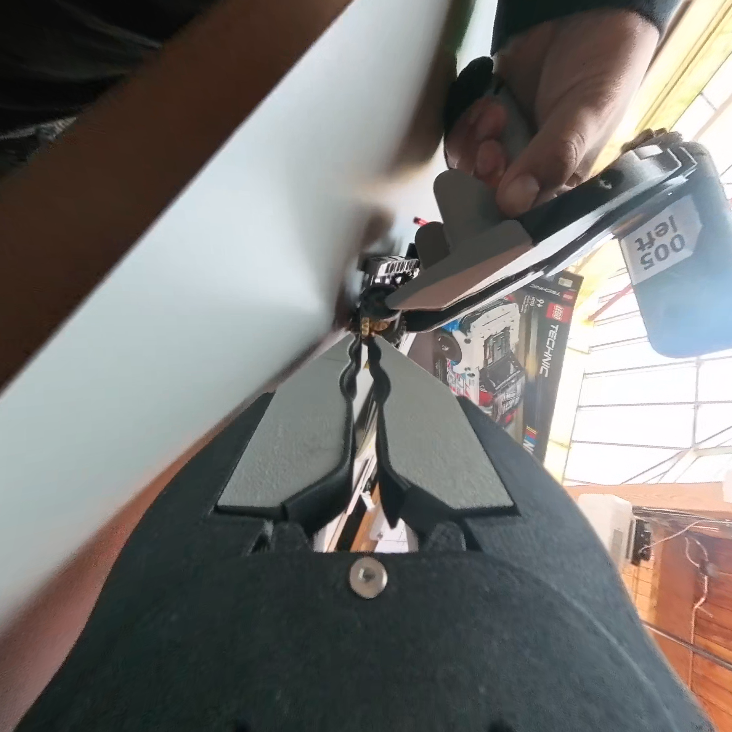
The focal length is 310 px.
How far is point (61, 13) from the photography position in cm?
22.2

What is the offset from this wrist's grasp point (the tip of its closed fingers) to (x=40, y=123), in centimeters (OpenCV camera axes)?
(-39.2, -27.8, 21.7)

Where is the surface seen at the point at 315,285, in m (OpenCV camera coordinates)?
(-0.018, -0.029, 0.111)

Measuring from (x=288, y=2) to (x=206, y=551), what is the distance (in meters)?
0.120

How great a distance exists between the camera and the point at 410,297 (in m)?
0.137

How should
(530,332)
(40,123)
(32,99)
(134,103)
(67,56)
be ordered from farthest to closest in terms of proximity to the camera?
(530,332) > (40,123) > (32,99) > (67,56) > (134,103)

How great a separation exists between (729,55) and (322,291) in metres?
7.068

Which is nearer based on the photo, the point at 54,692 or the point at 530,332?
the point at 54,692

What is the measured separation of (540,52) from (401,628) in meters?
0.235

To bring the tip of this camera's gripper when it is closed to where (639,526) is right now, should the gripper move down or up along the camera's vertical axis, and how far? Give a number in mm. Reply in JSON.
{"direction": "down", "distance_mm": 1390}

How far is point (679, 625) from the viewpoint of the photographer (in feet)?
8.126

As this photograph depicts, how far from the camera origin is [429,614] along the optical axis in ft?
0.150

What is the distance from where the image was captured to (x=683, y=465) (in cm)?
403.6

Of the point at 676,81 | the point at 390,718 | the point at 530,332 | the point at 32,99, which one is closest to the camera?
the point at 390,718

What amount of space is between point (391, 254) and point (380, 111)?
0.087 meters

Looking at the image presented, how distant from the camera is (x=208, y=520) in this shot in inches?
2.42

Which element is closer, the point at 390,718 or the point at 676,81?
the point at 390,718

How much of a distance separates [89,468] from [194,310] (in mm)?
34

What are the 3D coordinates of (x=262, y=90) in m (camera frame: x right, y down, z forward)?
(-0.021, -0.054, 0.061)

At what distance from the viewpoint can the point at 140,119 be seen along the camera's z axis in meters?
0.056

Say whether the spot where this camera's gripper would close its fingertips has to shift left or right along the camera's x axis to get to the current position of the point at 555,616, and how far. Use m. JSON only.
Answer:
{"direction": "right", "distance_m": 0.029}

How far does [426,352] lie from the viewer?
56.4 centimetres

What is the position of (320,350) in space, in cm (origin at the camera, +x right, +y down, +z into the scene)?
(-2.1, -0.7, 14.0)

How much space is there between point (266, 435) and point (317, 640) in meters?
0.047

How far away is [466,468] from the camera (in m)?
0.073

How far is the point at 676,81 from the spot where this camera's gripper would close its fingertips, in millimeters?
6967

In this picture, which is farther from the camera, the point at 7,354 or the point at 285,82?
the point at 285,82
